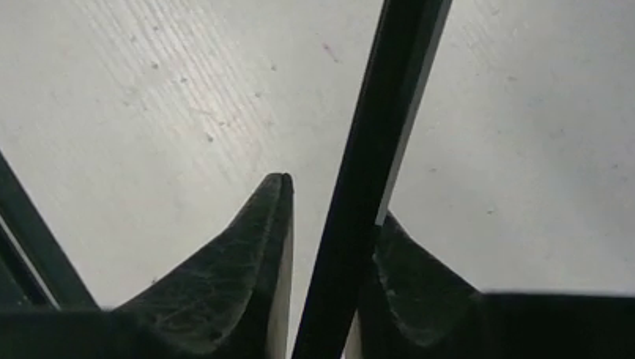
Relative to the camera, the spot at (3, 142) sits at a depth of 39.8 cm.
The spot at (115, 87) sits 38.3 cm from the camera.
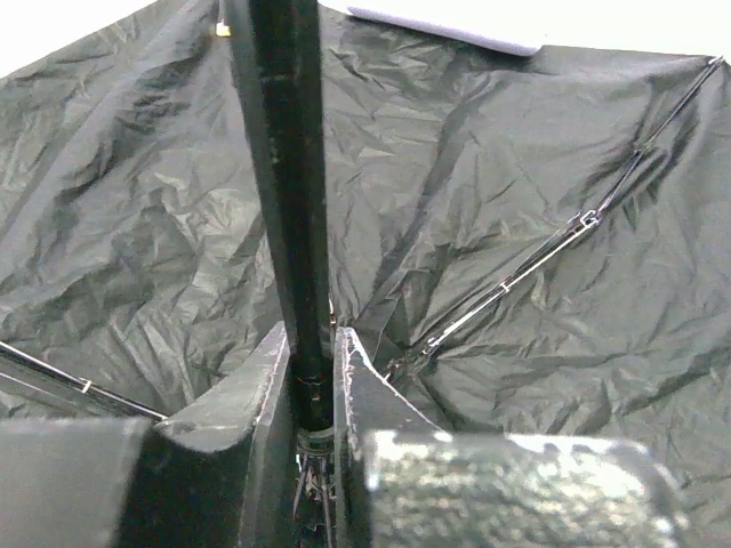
Relative to the camera, the spot at (268, 521) sits at a depth of 6.7 cm.
The spot at (263, 273) sits 30.1 cm from the camera.
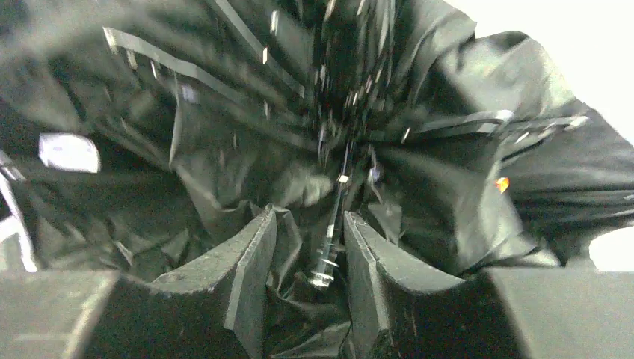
Relative to the camera, the spot at (618, 338) sits at a depth of 3.0 cm.
The spot at (597, 60) sits 44.9 cm from the camera.
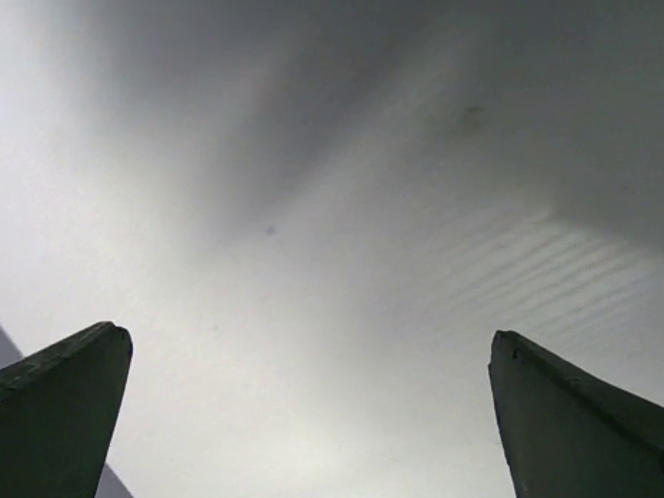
Relative to the camera, the spot at (554, 484) sits at a depth of 10.5 cm.
The spot at (356, 478) sits 26.2 cm from the camera.
